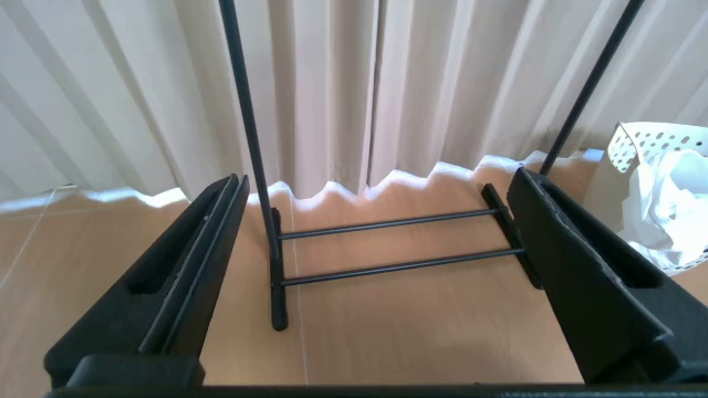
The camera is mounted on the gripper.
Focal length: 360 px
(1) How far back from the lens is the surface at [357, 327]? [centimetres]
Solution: 97.5 cm.
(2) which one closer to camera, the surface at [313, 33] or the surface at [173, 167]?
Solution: The surface at [313, 33].
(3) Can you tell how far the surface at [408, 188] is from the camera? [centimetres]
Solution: 135.5 cm.
